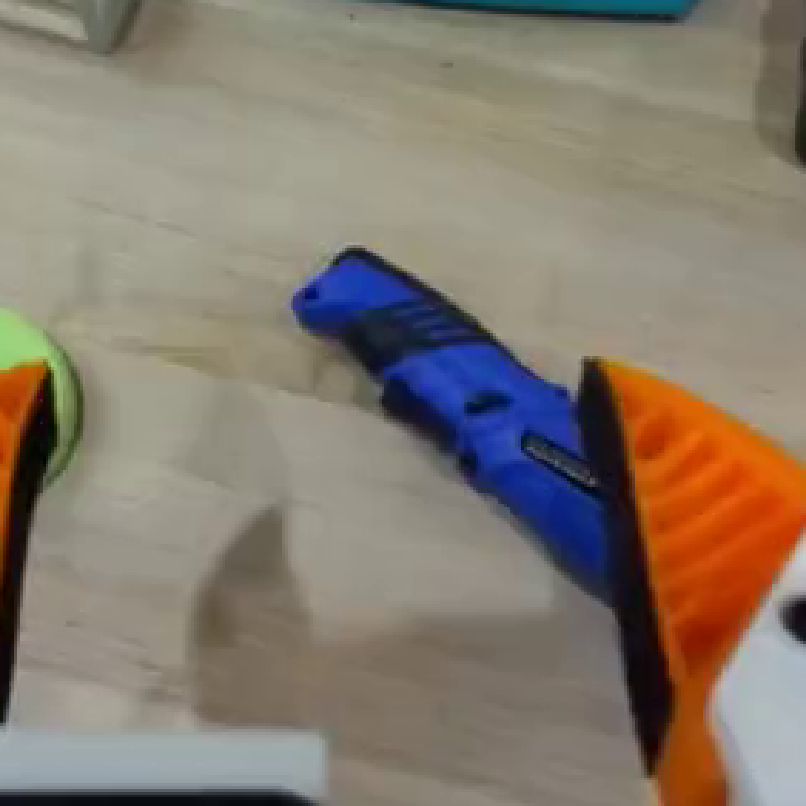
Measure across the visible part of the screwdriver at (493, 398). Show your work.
Real size ≈ 4.6 cm
Edge pixels: (445, 452), (522, 368)
Size in the image = √((522 − 445)² + (452 − 368)²) = 114 px
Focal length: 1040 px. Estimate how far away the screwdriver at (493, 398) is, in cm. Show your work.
Depth = focal length × real size / size in the image = 1040 × 4.6 / 114 = 42.0 cm
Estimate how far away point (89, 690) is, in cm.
41.5
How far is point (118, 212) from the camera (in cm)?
48.0
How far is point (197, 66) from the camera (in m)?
0.504
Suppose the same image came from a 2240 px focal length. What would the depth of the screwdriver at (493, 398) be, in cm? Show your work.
Depth = focal length × real size / size in the image = 2240 × 4.6 / 114 = 90.4 cm
